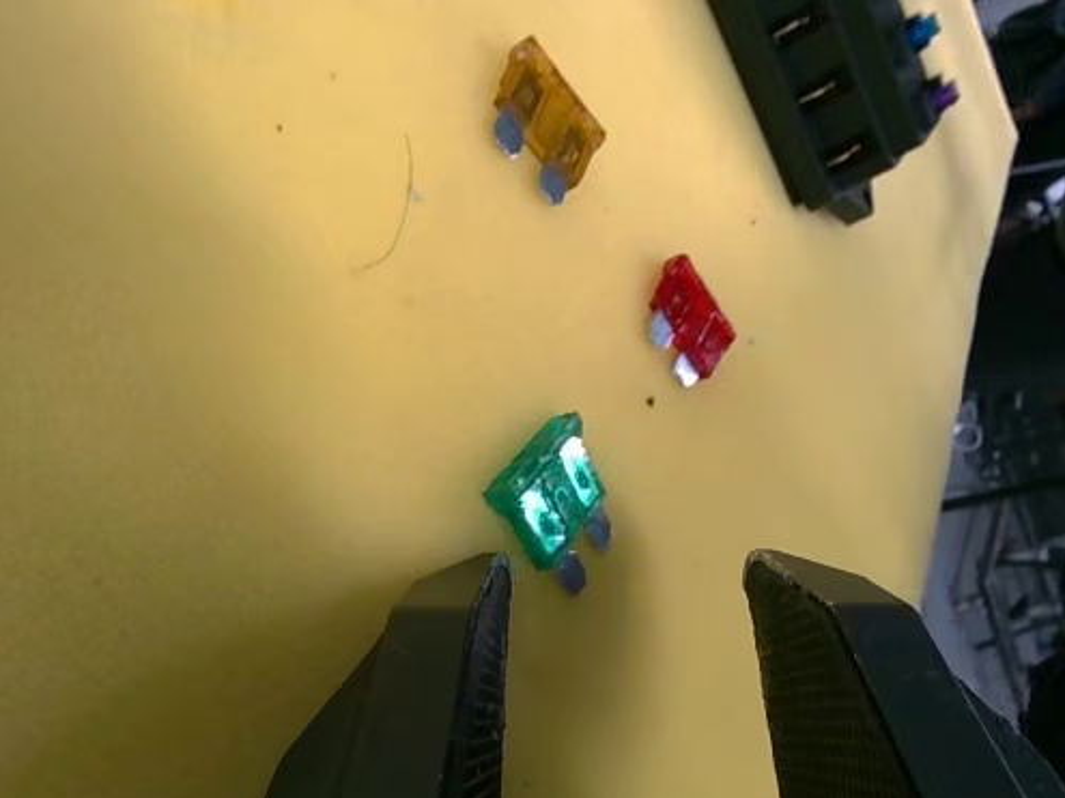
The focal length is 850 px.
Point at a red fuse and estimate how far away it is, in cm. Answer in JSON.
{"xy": [689, 321], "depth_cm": 14.6}
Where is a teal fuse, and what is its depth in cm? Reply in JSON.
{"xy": [545, 491], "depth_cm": 10.8}
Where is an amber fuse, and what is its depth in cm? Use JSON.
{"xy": [549, 119], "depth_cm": 12.4}
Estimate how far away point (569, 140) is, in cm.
12.7
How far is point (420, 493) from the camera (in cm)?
9.8
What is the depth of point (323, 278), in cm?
9.3
